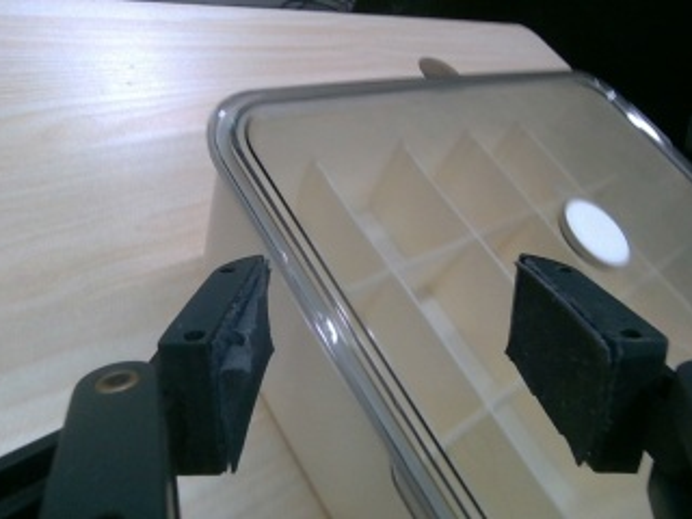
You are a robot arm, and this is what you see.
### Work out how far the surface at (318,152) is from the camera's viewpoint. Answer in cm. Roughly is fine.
Approx. 21 cm.

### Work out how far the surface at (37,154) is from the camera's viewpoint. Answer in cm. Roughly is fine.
Approx. 22 cm.

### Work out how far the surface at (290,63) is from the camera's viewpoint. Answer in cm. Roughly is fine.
Approx. 34 cm.

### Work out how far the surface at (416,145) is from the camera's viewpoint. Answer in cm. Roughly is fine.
Approx. 26 cm.

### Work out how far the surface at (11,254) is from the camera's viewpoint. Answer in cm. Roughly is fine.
Approx. 19 cm.

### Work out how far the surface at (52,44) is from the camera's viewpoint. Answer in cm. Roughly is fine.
Approx. 26 cm.

